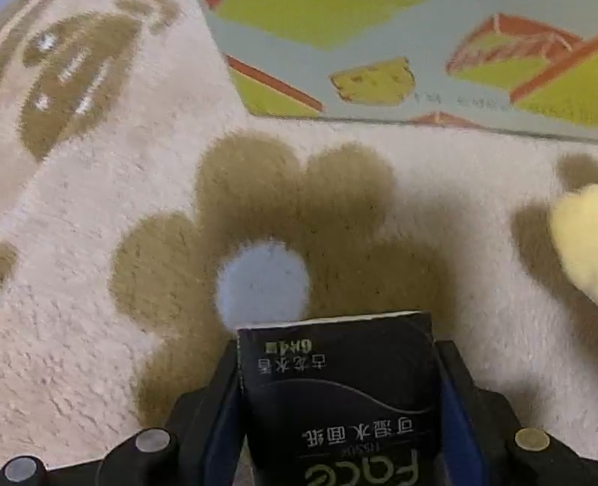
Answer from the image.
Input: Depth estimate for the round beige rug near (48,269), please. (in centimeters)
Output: 16.6 cm
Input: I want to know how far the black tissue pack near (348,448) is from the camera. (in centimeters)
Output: 9.4 cm
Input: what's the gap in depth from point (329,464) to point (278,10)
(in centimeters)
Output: 2.4 cm
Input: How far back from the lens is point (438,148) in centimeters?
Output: 16.5 cm
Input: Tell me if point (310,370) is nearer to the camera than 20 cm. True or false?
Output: true
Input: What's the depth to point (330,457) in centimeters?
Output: 9.3 cm
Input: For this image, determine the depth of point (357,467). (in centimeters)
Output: 9.4 cm
